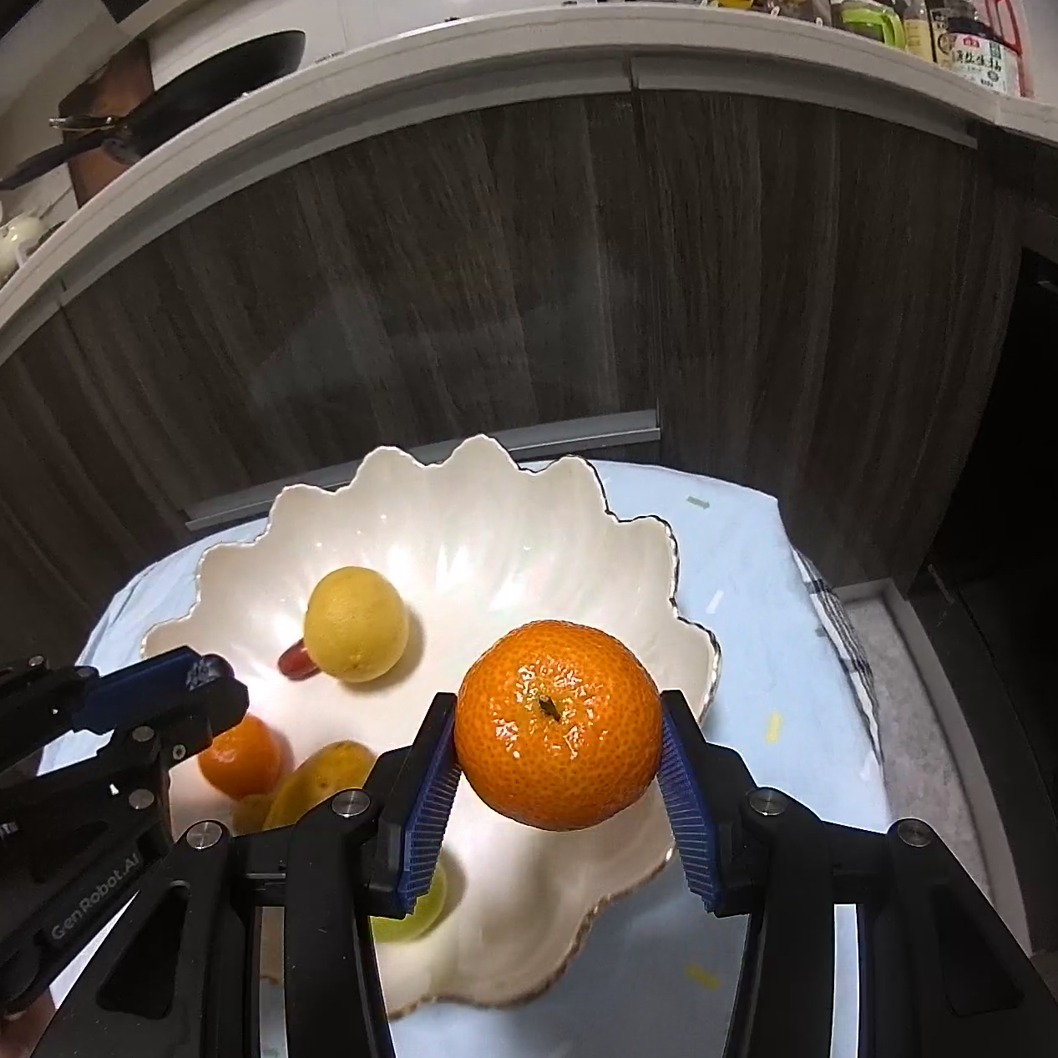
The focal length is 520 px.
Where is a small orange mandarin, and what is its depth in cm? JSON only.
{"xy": [556, 708], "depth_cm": 9.5}
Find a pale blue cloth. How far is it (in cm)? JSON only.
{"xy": [644, 998], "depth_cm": 14.3}
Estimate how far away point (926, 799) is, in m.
0.558
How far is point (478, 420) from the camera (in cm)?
48.2
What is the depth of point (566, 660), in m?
0.101
